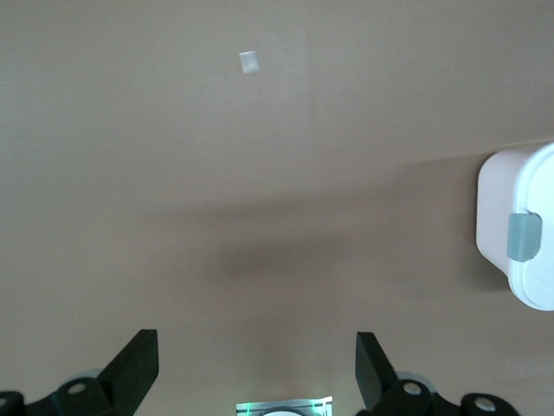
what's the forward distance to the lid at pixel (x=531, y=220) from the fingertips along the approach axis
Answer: 27.0 cm
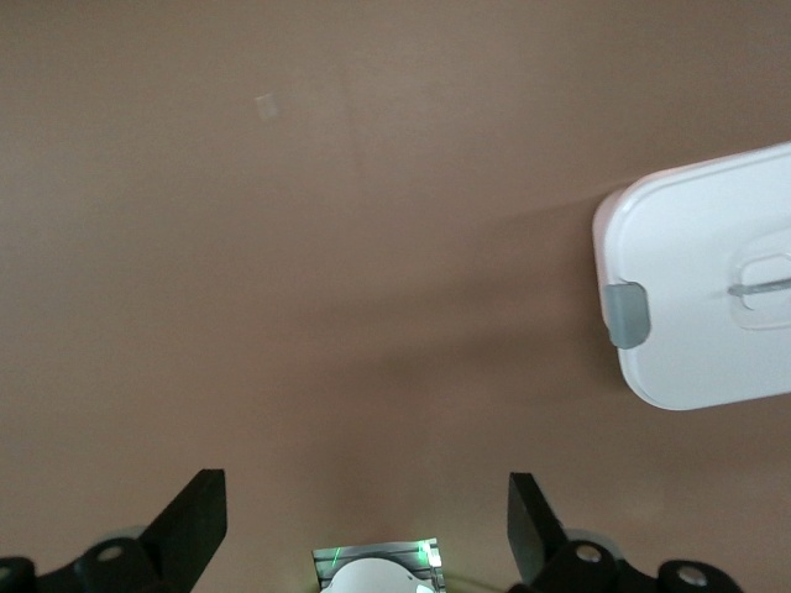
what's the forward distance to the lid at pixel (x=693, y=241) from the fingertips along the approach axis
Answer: 28.6 cm
